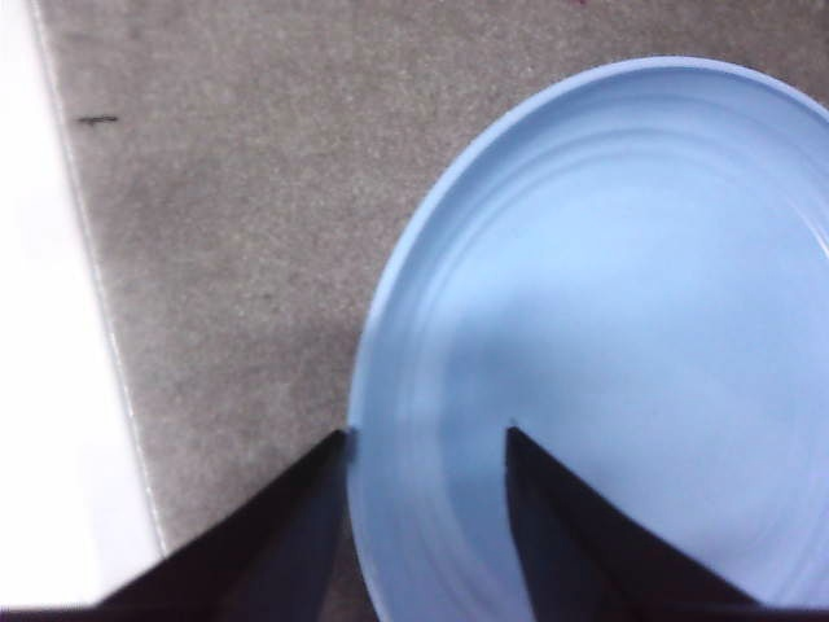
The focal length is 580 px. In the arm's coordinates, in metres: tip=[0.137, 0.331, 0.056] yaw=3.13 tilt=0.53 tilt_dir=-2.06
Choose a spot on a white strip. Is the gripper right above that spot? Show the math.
White strip: pixel (53, 389)
Going straight down, the gripper lands at: (401, 435)
Gap right in the image ≈ -0.080 m
Gap up in the image ≈ 0.011 m
Image right, in the arm's axes = (cos(yaw), sin(yaw)) = (cos(3.13), sin(3.13)) = (-1.000, 0.012)
Image up, in the arm's axes = (-sin(yaw), cos(yaw)) = (-0.012, -1.000)
Move = gap right * image right + gap up * image up = -0.080 * (-1.000, 0.012) + 0.011 * (-0.012, -1.000) = (0.080, -0.012) m
New position = tip + move = (0.137, 0.331) + (0.080, -0.012) = (0.217, 0.319) m
Length of the move = sqrt(0.080^2 + (-0.012)^2) = 0.081 m
Lined up (within 0.02 m)? 0.081 >= 0.02, so no
